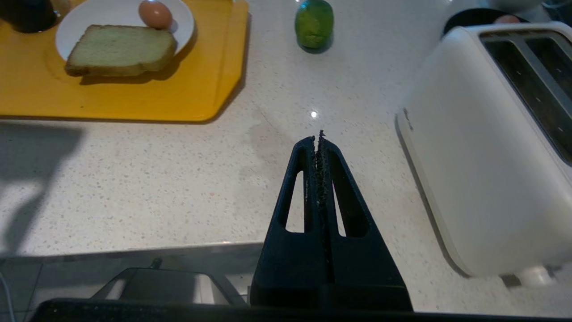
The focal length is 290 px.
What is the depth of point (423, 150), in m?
0.34
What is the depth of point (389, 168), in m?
0.39
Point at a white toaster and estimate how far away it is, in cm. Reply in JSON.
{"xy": [486, 147], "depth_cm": 25.2}
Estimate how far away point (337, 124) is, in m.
0.42
